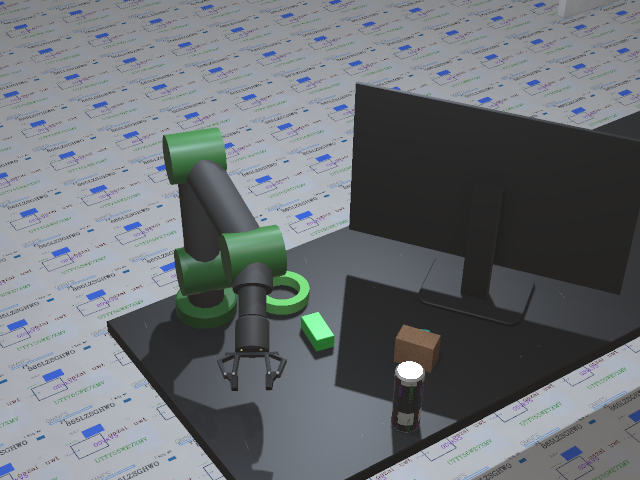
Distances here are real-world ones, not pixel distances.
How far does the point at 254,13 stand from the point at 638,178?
10.357 ft

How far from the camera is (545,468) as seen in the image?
3025 millimetres

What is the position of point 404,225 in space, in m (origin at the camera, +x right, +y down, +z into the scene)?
(0.175, -0.030, 2.421)

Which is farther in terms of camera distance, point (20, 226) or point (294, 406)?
point (20, 226)

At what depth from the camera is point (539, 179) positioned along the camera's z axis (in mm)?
2240

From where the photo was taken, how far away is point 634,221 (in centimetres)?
221.7

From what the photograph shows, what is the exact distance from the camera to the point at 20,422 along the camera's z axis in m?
3.114

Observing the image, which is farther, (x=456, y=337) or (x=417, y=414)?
(x=456, y=337)

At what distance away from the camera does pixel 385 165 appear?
2.352 metres

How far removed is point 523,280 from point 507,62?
8.046 feet

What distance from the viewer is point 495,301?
241.7 centimetres

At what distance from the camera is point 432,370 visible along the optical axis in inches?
89.11

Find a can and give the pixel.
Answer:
[407, 396]

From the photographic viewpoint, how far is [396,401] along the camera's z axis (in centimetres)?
209.4

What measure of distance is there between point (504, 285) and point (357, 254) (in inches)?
12.83

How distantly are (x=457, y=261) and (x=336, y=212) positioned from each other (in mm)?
1413

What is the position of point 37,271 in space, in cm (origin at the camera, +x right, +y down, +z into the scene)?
(-87.6, 9.8, 362.4)

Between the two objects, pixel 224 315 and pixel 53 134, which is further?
pixel 53 134
